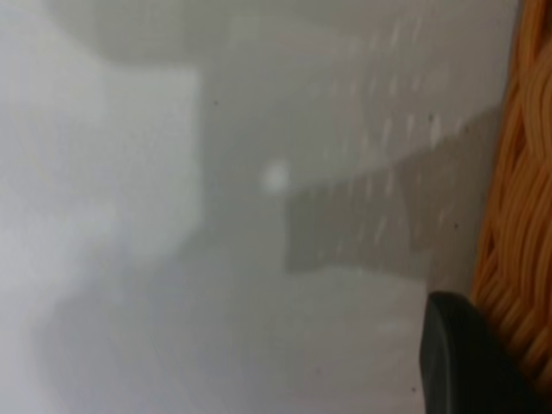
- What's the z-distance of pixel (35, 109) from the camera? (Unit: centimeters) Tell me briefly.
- It's about 12.3 centimetres away.
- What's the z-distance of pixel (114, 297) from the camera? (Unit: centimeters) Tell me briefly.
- It's about 14.0 centimetres away.
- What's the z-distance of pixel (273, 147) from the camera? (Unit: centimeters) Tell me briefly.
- It's about 13.6 centimetres away.
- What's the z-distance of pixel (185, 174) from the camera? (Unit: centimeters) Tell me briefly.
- It's about 13.2 centimetres away.
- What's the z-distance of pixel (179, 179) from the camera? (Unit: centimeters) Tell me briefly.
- It's about 13.2 centimetres away.
